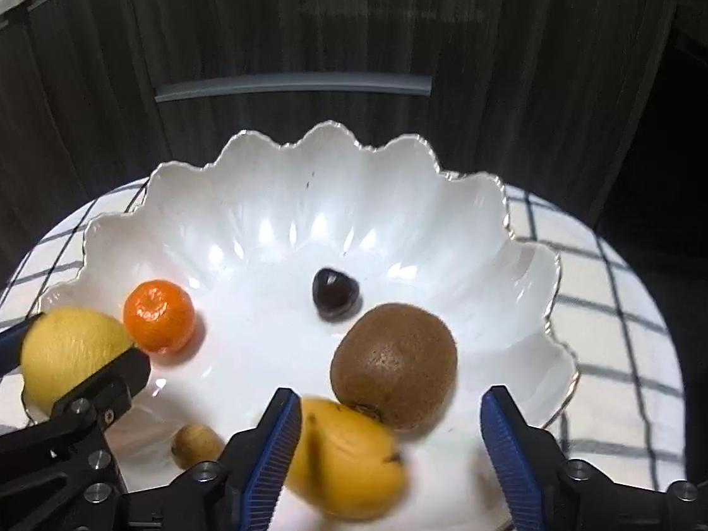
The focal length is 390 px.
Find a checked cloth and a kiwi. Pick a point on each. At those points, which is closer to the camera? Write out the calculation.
Checked cloth: pixel (605, 299), depth ≈ 26.0 cm
Kiwi: pixel (392, 366), depth ≈ 16.5 cm
Depths: 16.5 < 26.0
Closer: kiwi
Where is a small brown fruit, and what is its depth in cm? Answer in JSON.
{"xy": [197, 444], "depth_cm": 16.2}
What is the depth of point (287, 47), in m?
0.594
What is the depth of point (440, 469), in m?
0.170
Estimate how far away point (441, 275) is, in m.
0.244
